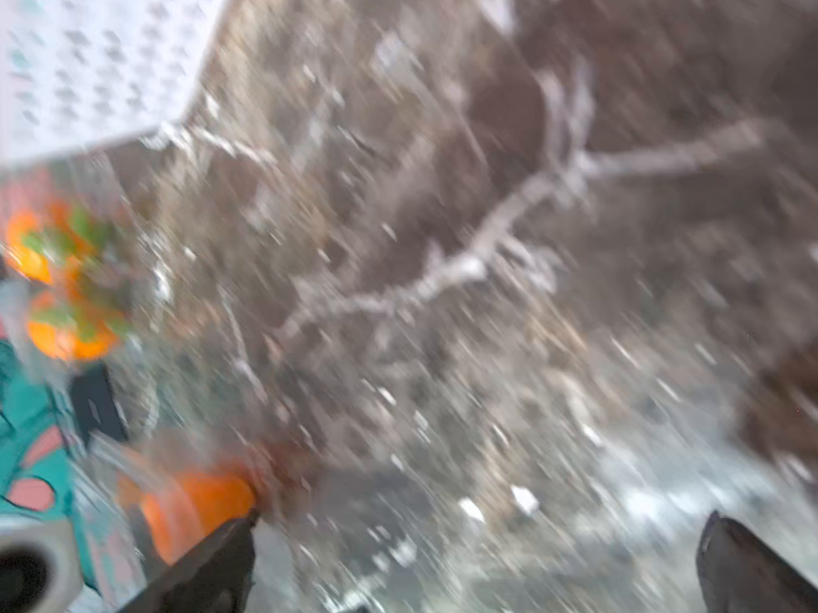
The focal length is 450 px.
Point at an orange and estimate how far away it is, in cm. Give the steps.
Location: (70, 330)
Edges: (62, 360), (80, 302)
Size in pixels = sqrt((80 - 62)^2 + (360 - 302)^2) = 61 px
Actual size ≈ 4.5 cm
Depth = focal length * actual size / size in pixels = 450 * 4.5 / 61 = 33.2 cm
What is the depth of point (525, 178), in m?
0.135
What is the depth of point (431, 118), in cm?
15.4
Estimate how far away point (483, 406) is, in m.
0.162
